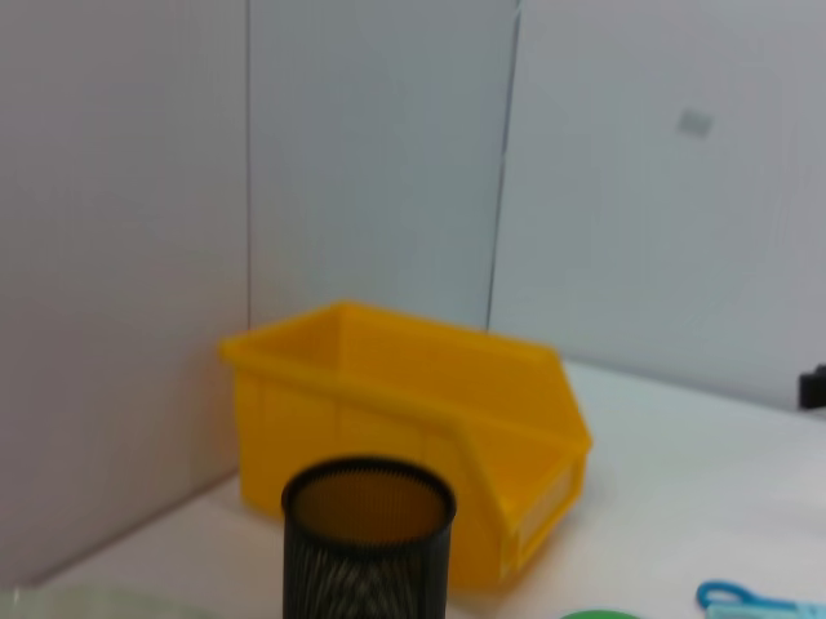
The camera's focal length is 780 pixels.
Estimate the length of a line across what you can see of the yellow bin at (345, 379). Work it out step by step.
Physical span ≈ 23.8 cm
Edge pixels: (235, 405), (581, 485)
Span in the image = sqrt((581 - 235)^2 + (485 - 405)^2) = 355 px
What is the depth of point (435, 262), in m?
0.809
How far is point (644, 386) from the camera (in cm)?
82.5
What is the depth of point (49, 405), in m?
0.456
